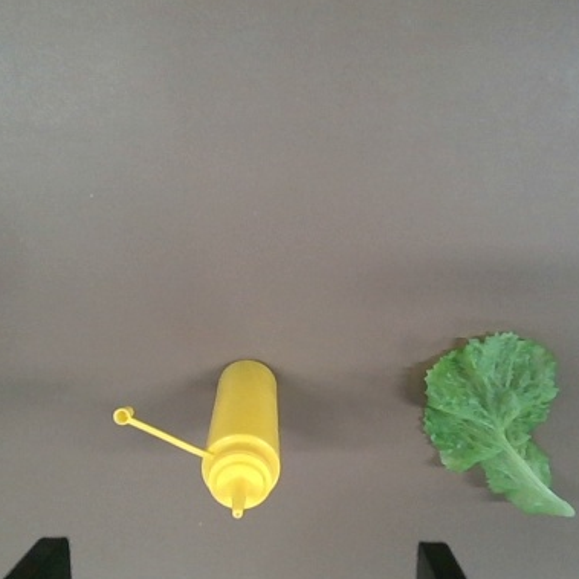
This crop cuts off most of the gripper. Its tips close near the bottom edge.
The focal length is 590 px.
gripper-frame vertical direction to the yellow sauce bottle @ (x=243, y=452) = Down
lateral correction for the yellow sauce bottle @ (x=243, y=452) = Left
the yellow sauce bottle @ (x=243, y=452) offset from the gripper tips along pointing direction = 18 cm
